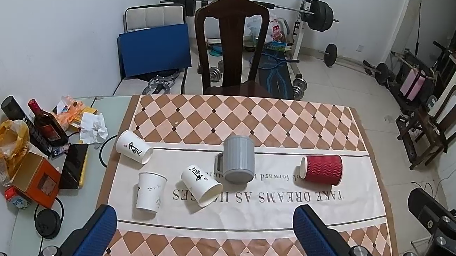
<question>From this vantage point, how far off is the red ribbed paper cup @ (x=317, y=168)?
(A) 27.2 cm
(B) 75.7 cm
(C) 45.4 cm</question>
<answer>(C)</answer>
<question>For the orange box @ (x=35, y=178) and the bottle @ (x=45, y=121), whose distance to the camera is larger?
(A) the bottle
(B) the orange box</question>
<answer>(A)</answer>
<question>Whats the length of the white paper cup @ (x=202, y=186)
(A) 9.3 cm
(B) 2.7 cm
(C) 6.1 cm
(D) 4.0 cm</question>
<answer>(A)</answer>
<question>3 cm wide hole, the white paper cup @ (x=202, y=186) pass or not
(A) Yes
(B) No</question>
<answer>(B)</answer>
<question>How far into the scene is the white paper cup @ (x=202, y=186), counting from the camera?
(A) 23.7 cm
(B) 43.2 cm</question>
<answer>(B)</answer>
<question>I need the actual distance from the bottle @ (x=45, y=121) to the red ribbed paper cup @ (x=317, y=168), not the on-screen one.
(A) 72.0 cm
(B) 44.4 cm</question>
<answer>(A)</answer>
